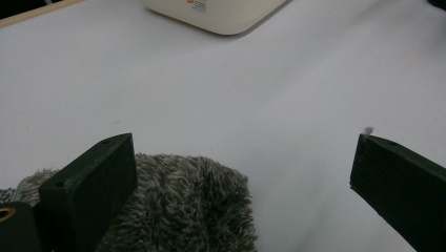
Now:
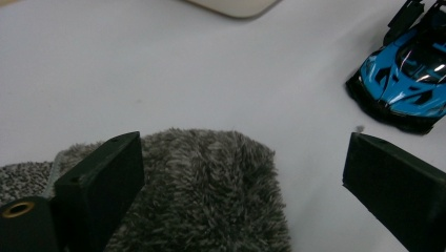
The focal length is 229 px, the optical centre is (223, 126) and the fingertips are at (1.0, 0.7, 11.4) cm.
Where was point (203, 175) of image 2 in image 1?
[157, 208]
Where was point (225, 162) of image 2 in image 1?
[183, 193]
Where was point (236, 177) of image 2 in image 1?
[193, 210]
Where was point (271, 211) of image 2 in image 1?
[240, 245]
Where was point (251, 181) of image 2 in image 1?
[221, 210]
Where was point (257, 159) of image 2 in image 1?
[225, 186]
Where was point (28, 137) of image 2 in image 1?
out of view
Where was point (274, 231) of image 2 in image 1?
out of view
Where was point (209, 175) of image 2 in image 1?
[164, 208]
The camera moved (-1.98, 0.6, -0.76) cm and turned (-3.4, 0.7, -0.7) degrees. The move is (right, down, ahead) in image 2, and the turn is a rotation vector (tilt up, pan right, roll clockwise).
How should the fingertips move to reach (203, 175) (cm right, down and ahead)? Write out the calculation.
In image 1: (157, 208)
Lens distortion: small
Without the rotation = (157, 208) rotated by (3.4, -0.7, 0.7) degrees = (154, 192)
Parallax in x = 154 - 203 = -49 px
Pixels from centre = 154 - 223 = -69 px
Depth = (focal length * move right - pixels from centre * move ahead) / parallax = (229 * (-1.98) - (-69) * (-0.76)) / (-49) = (-453.42 - 52.44) / (-49) = -505.86 / (-49) = 10.3 cm
Right of the camera = (x - centre x) * depth / focal length = (203 - 223) * 10.3 / 229 = -0.9 cm
Down from the camera = (y - centre y) * depth / focal length = (175 - 126) * 10.3 / 229 = 2.2 cm
From the fingertips = (right, down, depth) - fingertips = (-0.9, 2.2, 10.3) - (1.0, 0.7, 11.4) = (-1.9, 1.5, -1.1) cm
Between the fingers? maybe
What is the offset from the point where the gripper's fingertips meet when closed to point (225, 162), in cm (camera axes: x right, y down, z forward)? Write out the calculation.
In image 1: (183, 193)
Lens distortion: small
Without the rotation = (183, 193) rotated by (3.4, -0.7, 0.7) degrees = (180, 178)
Parallax in x = 180 - 225 = -45 px
Pixels from centre = 180 - 223 = -43 px
Depth = (focal length * move right - pixels from centre * move ahead) / parallax = (229 * (-1.98) - (-43) * (-0.76)) / (-45) = (-453.42 - 32.68) / (-45) = -486.1 / (-45) = 10.8 cm
Right of the camera = (x - centre x) * depth / focal length = (225 - 223) * 10.8 / 229 = 0.1 cm
Down from the camera = (y - centre y) * depth / focal length = (162 - 126) * 10.8 / 229 = 1.7 cm
From the fingertips = (right, down, depth) - fingertips = (0.1, 1.7, 10.8) - (1.0, 0.7, 11.4) = (-0.9, 1.0, -0.6) cm
Between the fingers? yes
